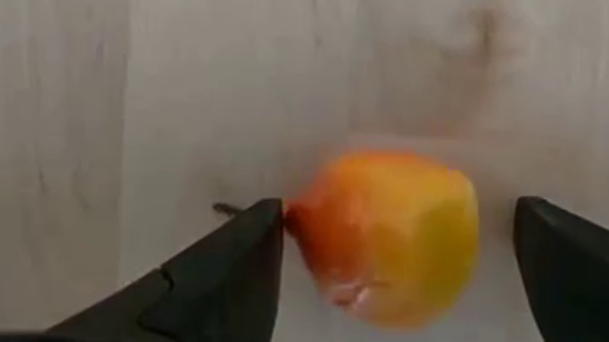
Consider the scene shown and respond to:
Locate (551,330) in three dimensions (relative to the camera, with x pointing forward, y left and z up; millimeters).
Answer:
(91, -41, -26)

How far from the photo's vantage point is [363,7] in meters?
0.110

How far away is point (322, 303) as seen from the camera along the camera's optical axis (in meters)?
0.121

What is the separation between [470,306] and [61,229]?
9.1cm

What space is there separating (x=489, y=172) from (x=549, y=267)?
26 millimetres

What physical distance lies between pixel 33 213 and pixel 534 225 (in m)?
0.106

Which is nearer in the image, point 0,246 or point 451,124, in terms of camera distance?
point 451,124

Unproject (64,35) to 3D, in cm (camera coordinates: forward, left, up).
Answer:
(12.2, 5.2, 3.0)

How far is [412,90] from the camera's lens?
0.364ft

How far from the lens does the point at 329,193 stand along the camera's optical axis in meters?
0.104

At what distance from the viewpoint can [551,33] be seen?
10.5 centimetres

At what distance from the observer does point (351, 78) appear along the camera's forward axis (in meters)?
0.113

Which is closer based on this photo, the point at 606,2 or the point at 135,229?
the point at 606,2

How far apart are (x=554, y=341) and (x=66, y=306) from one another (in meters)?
0.103

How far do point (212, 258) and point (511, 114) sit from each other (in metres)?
0.065

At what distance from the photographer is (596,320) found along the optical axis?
77mm

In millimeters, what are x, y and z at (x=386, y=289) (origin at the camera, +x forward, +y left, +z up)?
(99, -15, -21)

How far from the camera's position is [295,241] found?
0.120 m

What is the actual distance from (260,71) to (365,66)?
0.022 meters

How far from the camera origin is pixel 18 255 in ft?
0.433
